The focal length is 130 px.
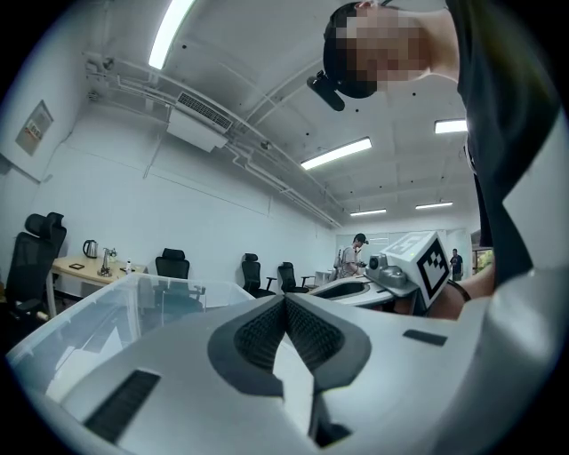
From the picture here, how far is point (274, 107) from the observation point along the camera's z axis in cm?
171.5

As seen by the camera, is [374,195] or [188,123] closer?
[188,123]

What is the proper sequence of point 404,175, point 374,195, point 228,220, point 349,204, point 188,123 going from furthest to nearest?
point 349,204, point 374,195, point 404,175, point 228,220, point 188,123

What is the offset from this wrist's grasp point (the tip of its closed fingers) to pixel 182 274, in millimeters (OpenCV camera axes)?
(-1577, 665, 1601)

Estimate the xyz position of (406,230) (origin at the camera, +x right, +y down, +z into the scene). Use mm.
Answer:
(4667, 116, 4098)

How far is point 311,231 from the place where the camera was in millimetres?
4810

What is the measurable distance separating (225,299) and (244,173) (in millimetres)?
2964

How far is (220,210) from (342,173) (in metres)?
3.397

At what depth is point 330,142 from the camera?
8.755 ft

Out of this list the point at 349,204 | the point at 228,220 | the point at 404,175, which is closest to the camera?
the point at 228,220

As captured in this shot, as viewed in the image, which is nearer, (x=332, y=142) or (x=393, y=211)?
(x=332, y=142)

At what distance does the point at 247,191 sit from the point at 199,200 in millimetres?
1114

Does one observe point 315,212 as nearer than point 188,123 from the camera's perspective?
No

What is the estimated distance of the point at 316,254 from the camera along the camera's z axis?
4898 millimetres

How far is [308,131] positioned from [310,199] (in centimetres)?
224.1

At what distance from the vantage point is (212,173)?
2.406 meters

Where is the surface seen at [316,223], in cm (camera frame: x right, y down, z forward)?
(125.7, -16.0, 515.8)

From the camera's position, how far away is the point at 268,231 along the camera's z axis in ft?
10.931

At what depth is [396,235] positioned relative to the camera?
429.8 centimetres

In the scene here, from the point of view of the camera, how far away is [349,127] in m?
2.174

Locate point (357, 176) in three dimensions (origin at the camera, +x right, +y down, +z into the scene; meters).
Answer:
(2.292, -1.612, 3.762)

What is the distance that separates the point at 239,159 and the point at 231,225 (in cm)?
139.6

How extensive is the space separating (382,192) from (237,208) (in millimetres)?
4720

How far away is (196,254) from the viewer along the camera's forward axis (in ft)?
6.833

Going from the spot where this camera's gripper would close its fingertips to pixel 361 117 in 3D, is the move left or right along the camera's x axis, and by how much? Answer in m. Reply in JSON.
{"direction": "right", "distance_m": 1.431}

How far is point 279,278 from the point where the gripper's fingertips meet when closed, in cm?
355.4

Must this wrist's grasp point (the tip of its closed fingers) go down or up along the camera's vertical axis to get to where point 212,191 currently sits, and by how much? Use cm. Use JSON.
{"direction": "up", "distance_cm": 76.0}
